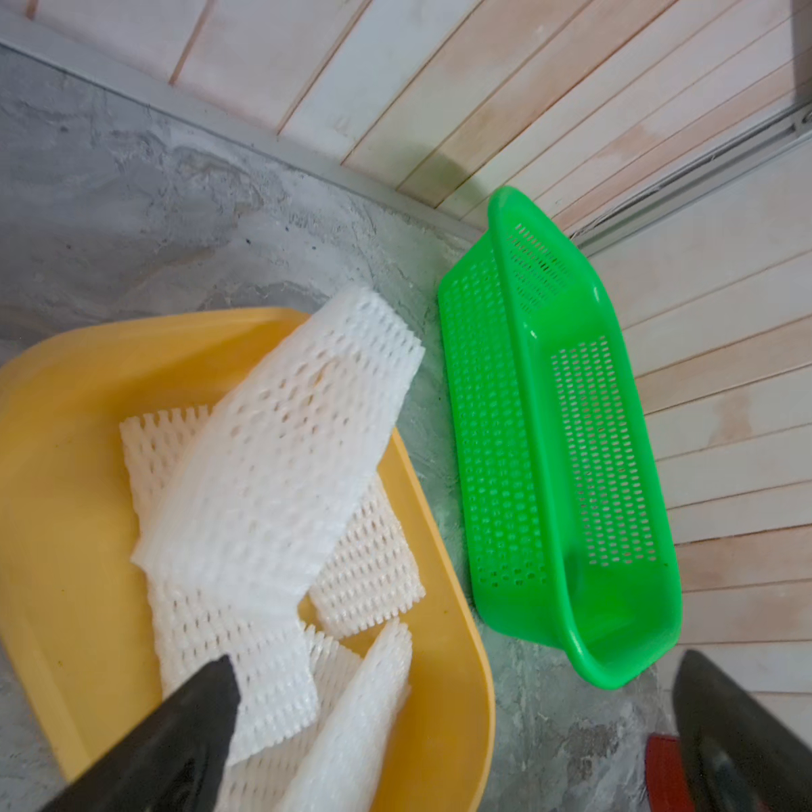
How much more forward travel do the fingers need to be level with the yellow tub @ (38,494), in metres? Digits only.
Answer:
0.076
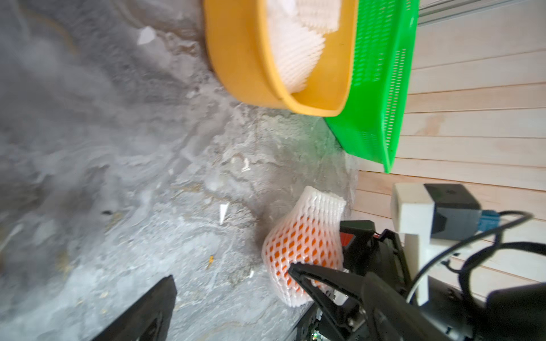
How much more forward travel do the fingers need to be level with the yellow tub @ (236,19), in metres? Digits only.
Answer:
0.070
